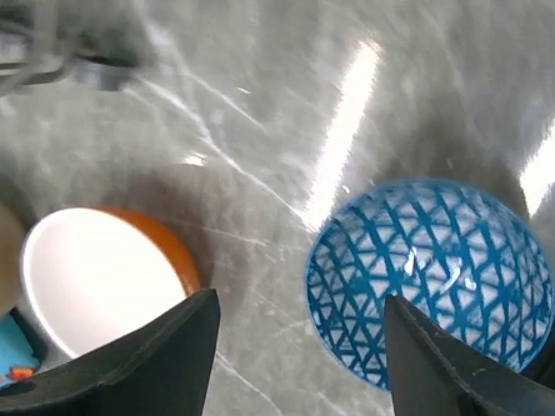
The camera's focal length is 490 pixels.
How much is the distance from the spot at pixel <124, 220> to the blue bowl at <434, 282>? A rough figure will do. Spell it out.
eighteen centimetres
I'm checking: the spot at pixel <124, 220> further than 59 centimetres from the camera? Write 1 for yes and 0 for no.
0
What is the distance between the camera and the blue bowl at <434, 282>? A rough figure will do. Spell it out.
twenty-seven centimetres
From where this photo was taken, how far away is the spot at pixel <389, 174>? A rough figure will do. Spell it out.
twenty-seven centimetres
Which is farther out, the spot at pixel <215, 53> or the spot at pixel <46, 362>?
the spot at pixel <46, 362>
Any idea how far the spot at pixel <389, 174> is from the spot at pixel <151, 98>? A rough figure will do. Spell it out.
fifteen centimetres
Distance of the spot at pixel <151, 98> from the lens? A rough figure will do. Spell it out.
thirty-one centimetres
Is the gap between the camera and the spot at pixel <500, 356> smaller than 10 centimetres? Write 1 for yes and 0 for no.
0
